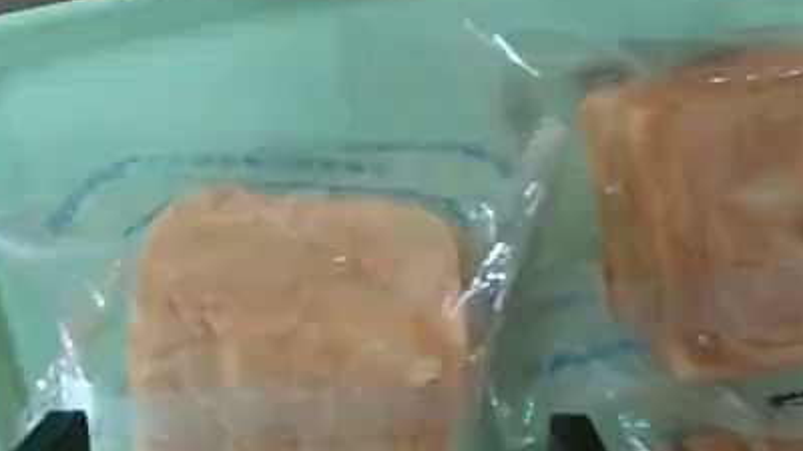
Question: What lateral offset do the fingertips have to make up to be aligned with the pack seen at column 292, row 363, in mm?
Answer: 8 millimeters left

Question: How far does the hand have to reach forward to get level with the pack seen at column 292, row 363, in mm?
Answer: 17 millimeters

